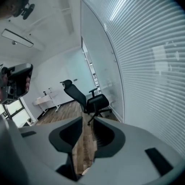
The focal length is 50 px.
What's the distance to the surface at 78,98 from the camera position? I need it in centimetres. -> 102.1 centimetres.
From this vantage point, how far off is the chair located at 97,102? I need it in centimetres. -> 91.9 centimetres.
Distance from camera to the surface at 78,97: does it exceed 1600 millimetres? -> No.
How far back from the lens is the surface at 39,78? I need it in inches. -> 86.3 inches.
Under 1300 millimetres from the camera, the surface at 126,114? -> Yes.
